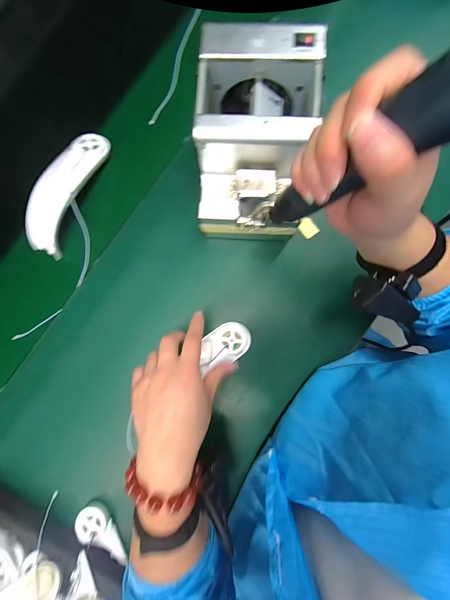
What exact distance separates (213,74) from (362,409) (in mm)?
386

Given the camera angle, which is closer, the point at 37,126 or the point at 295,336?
the point at 295,336

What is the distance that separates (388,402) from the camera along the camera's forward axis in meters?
0.239

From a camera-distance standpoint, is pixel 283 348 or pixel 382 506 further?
pixel 283 348

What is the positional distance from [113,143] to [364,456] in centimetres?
52.4

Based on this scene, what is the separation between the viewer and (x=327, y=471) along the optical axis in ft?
0.822

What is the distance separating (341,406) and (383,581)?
0.488ft

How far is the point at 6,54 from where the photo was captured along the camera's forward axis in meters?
0.800

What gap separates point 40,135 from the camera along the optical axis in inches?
39.53

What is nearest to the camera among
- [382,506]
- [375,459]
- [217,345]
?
[382,506]

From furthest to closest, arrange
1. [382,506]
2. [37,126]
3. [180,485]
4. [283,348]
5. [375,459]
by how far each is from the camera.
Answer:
[37,126] > [283,348] > [180,485] > [375,459] > [382,506]

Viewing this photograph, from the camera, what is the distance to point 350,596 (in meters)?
0.166

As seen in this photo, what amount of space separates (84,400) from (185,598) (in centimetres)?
27.0

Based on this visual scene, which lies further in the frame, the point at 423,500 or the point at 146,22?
the point at 146,22

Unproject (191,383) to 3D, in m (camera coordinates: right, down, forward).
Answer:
(-0.036, 0.088, 0.272)

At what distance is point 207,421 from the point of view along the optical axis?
0.890 ft

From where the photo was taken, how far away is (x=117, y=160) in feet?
1.384

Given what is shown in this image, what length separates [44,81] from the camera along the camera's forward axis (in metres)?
0.921

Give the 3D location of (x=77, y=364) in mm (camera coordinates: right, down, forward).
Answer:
(-228, 99, 399)

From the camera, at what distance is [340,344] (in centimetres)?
37.6

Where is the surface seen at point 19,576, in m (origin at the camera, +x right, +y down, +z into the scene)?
(-0.261, 0.350, 0.329)

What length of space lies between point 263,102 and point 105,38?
3.721 feet

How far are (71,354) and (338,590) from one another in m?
0.399
